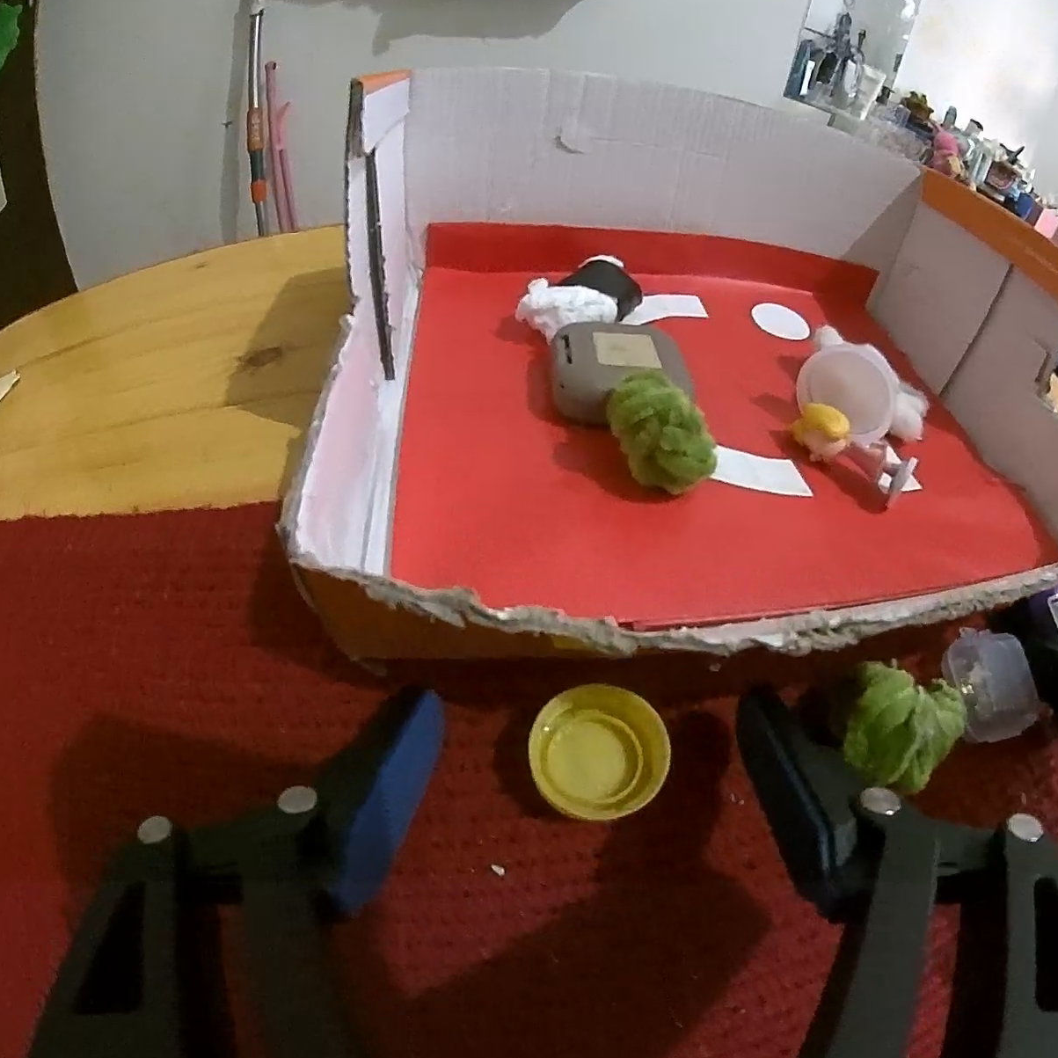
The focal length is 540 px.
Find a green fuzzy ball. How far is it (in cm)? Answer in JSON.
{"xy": [665, 439], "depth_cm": 14.6}
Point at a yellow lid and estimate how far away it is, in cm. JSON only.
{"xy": [601, 753], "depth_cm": 11.5}
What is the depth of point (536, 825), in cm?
10.8
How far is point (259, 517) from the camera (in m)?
0.144
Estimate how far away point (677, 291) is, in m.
0.248
